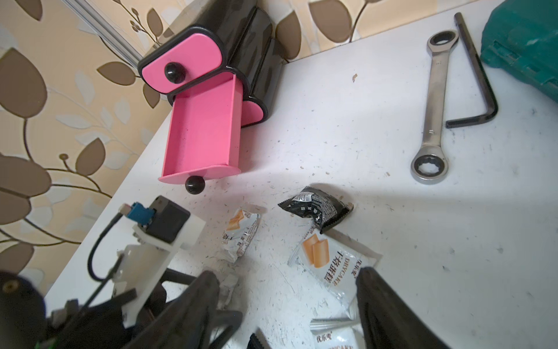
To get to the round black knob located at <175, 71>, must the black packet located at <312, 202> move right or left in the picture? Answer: left
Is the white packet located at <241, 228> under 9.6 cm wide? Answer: yes
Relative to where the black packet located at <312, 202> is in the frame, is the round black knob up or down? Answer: up
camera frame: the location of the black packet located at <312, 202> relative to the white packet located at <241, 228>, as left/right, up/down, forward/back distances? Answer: 9.4 cm right, 4.0 cm up and 4.5 cm back
